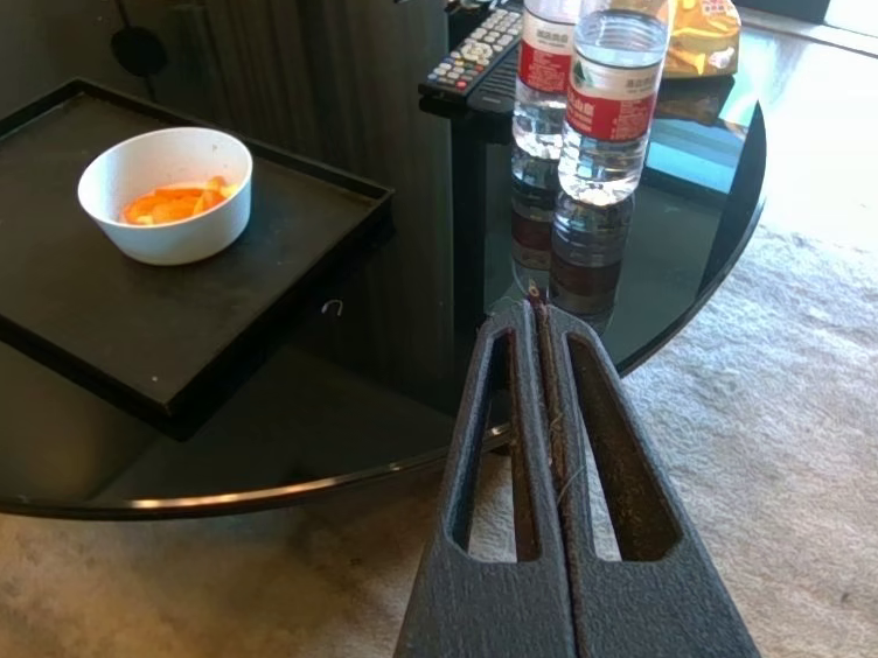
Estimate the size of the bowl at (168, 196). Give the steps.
Actual size ≈ 12.1 cm
Edge pixels: (78, 196), (250, 196)
Size in the image = 250 − 78 = 172 px
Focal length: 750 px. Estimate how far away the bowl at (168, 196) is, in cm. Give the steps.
Depth = focal length × actual size ÷ size in the image = 750 × 12.1 ÷ 172 = 52.8 cm
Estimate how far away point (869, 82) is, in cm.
161.1
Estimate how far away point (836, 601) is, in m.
0.83
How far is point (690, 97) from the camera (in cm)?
69.8
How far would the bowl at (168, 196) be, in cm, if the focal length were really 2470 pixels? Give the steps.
Depth = focal length × actual size ÷ size in the image = 2470 × 12.1 ÷ 172 = 173.8 cm
